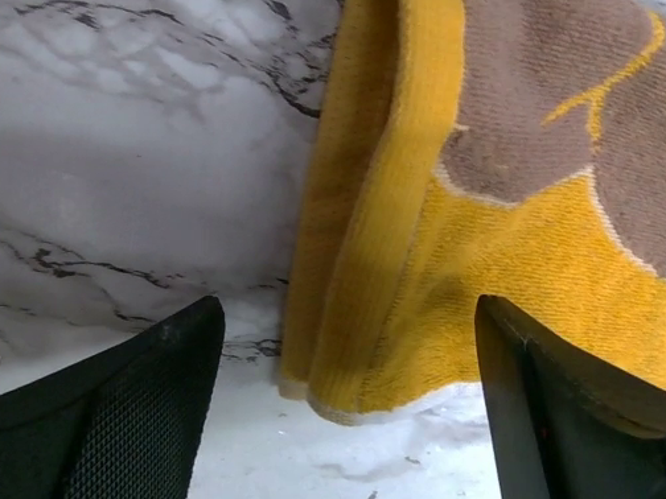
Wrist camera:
Relative to the camera, pixel <420, 440> sits at a depth of 19 cm.
Measured from the camera, pixel <299, 246> is 15 cm away.
From the viewpoint of this photo, pixel <321, 19> is 13 cm away.
In camera coordinates, pixel <320, 273> has a depth of 15 cm.
